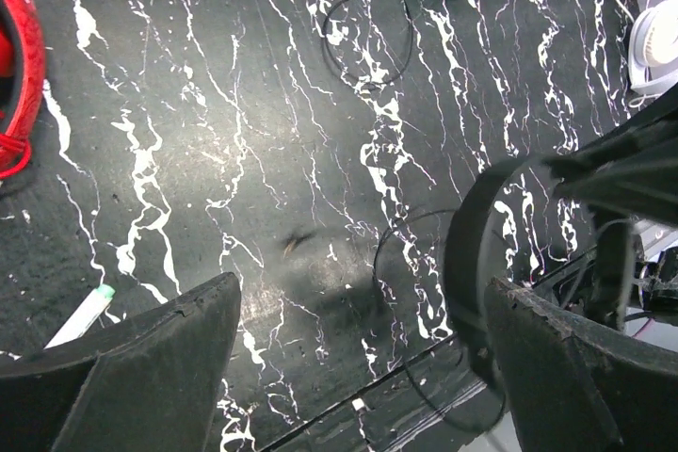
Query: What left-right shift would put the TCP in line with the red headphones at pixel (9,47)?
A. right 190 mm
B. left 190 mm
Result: B. left 190 mm
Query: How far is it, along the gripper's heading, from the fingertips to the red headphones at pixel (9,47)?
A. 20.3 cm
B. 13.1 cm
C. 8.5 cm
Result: B. 13.1 cm
